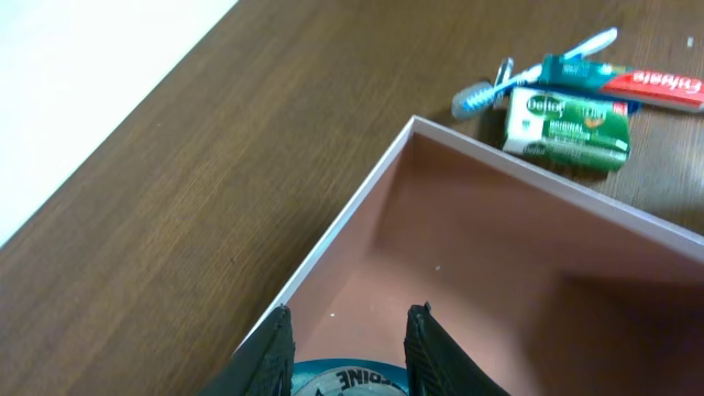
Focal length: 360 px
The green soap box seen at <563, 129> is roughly 0.054 meters across.
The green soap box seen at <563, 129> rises 0.032 meters from the tabletop.
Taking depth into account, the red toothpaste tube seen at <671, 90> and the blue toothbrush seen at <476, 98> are 0.158 meters apart.
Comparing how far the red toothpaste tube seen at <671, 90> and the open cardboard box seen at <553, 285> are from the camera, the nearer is the open cardboard box.
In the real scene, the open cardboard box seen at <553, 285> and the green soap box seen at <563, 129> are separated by 0.118 meters, point to point.
